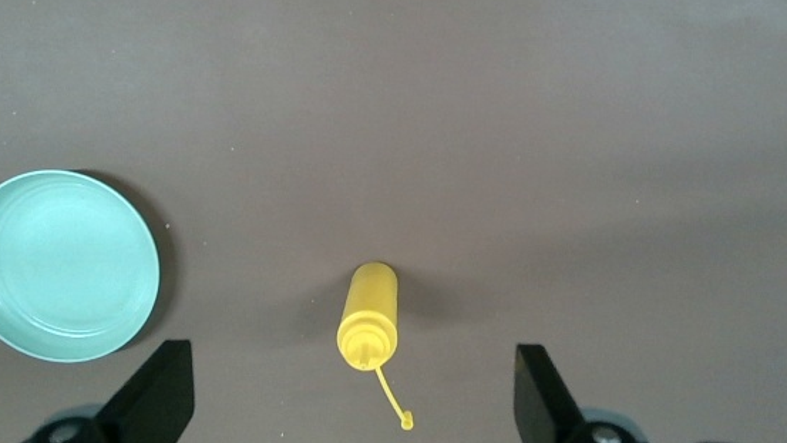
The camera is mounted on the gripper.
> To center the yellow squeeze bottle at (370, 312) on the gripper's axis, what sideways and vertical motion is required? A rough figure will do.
left: 1 centimetre / down: 10 centimetres
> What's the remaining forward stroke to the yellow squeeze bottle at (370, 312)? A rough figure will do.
26 centimetres
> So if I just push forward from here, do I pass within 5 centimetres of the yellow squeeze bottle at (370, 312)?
no
